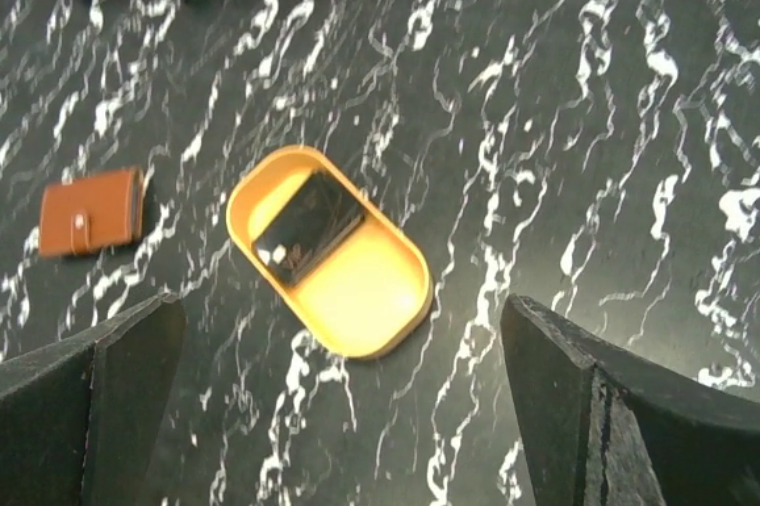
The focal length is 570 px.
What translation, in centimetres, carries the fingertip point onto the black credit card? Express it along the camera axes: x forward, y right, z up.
[33.3, -3.4, 3.6]

